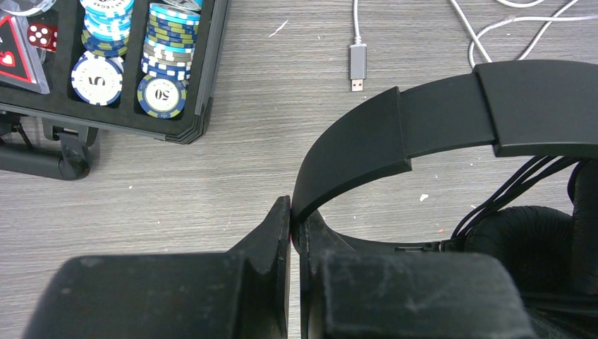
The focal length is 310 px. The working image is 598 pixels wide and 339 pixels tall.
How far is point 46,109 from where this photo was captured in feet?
0.807

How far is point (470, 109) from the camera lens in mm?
77

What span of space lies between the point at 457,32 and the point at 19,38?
1.336 feet

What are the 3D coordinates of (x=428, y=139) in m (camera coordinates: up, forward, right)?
(0.008, 0.077, 0.033)

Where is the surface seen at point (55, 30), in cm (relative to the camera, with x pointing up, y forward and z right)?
(11.1, 23.9, -19.3)

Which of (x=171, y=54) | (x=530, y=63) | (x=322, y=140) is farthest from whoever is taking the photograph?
(x=171, y=54)

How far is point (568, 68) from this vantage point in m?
0.077

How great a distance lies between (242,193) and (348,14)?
0.217 meters

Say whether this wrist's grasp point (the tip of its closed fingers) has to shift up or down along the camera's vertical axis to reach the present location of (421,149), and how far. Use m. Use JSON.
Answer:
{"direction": "up", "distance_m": 0.023}

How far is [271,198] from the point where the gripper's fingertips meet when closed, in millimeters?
180

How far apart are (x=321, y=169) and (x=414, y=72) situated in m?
0.282

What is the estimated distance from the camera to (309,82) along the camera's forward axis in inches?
12.55

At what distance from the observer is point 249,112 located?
1.034 feet

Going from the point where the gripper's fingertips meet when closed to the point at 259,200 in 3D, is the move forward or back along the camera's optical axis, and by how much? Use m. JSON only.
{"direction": "forward", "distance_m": 0.177}

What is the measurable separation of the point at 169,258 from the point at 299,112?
0.971 ft

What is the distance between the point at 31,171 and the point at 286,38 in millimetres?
276

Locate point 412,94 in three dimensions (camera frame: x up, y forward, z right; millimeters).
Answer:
(21, 84, 32)

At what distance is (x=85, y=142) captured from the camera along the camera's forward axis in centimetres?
25.6

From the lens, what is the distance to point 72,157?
27.1cm

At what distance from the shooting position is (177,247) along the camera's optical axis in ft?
1.056

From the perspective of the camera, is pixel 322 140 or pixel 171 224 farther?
pixel 171 224

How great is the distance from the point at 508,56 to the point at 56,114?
0.452 metres

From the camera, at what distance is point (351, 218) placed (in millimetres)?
340

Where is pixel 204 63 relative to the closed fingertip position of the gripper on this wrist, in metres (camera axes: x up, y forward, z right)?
(0.109, 0.106, -0.077)

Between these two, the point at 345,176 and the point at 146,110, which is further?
the point at 146,110

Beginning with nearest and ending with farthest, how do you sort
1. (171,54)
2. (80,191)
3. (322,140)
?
(322,140) → (171,54) → (80,191)

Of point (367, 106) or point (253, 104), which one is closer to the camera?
point (367, 106)
